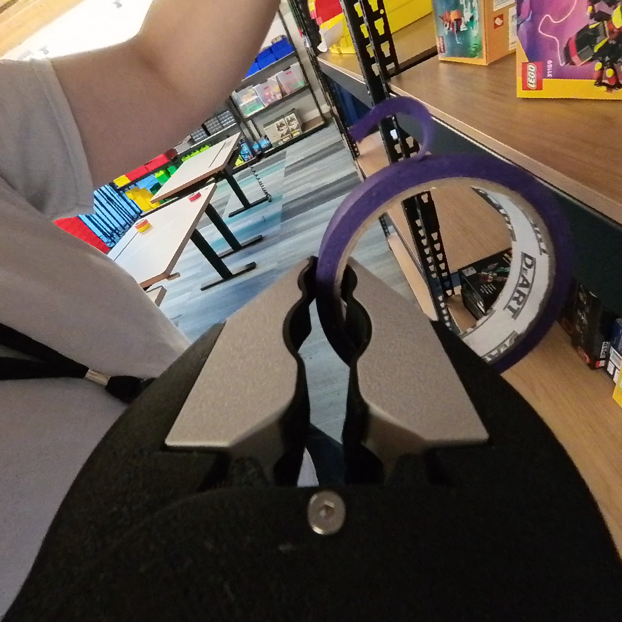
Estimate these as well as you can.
Give me the range from the camera to point (33, 64). In millimeters, please. Return JSON.
=> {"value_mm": 269}
From this vantage point, how far off is point (13, 154) (millimeters)? Return JSON.
=> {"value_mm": 275}
how far is point (33, 64) from point (36, 220) in real life
In millimeters, please. Return JSON.
=> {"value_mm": 129}
Which is the more distant of point (8, 150) and point (566, 510)? Return JSON.
=> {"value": "point (8, 150)"}
What depth does the camera see point (253, 216) at (millimeters)? Return JSON.
=> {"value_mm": 3784}
Calculate the distance from point (13, 154) to point (253, 216). In millimeters, please. Return JSON.
=> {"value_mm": 3673}
Tell me if point (162, 5) is nearer to the camera than 100 millimetres. Return JSON.
=> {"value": false}
